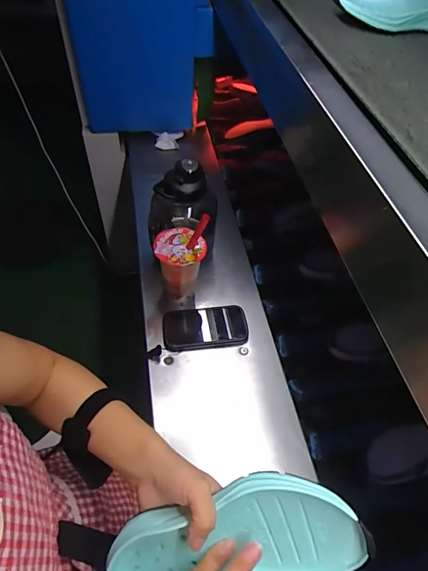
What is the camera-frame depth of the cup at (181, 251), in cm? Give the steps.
Edge pixels: (206, 214), (174, 298)
Actual size across the view: about 16.5 cm
Size in the image = sqrt((206 - 174)^2 + (298 - 214)^2) = 90 px
Focal length: about 370 px
Depth = focal length * actual size / size in the image = 370 * 16.5 / 90 = 67.8 cm
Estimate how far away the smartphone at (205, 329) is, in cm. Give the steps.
Edge pixels: (162, 333), (247, 324)
Actual size across the view: about 16.4 cm
Size in the image = sqrt((247 - 162)^2 + (333 - 324)^2) = 85 px
Depth = focal length * actual size / size in the image = 370 * 16.4 / 85 = 71.4 cm
